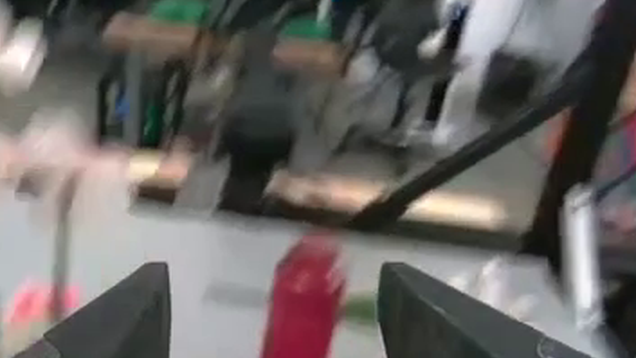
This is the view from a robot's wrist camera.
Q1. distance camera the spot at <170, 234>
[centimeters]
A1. 64.7 cm

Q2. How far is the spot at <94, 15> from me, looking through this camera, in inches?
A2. 167.0 in

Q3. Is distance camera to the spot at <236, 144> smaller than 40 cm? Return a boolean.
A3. False

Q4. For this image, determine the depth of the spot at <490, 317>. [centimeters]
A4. 8.6 cm

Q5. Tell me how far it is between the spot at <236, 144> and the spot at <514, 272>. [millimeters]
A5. 353 mm

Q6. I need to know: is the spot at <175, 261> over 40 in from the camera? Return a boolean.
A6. False

